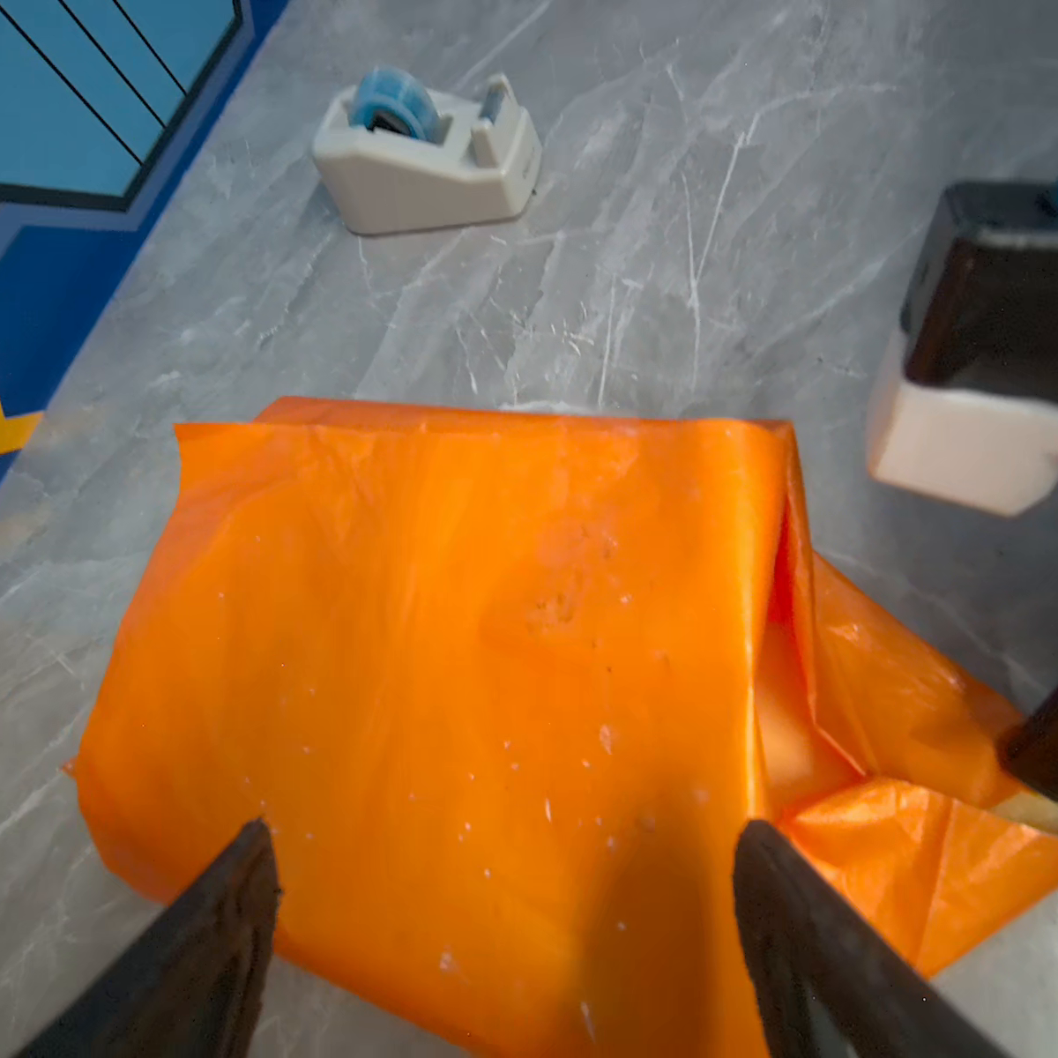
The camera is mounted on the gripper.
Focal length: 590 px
If you measured from the camera, would the dispenser or the paper be closer?
A. the dispenser
B. the paper
B
Estimate the actual length of the dispenser.
A. 9.9 inches
B. 20.6 inches
C. 4.8 inches
D. 42.9 inches
C
